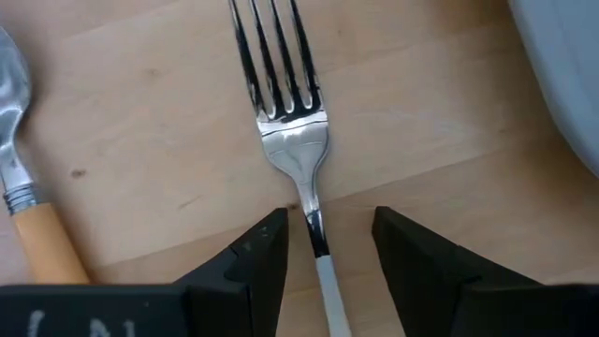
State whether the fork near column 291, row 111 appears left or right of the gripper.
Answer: left
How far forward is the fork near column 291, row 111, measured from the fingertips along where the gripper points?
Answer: 1.3 centimeters
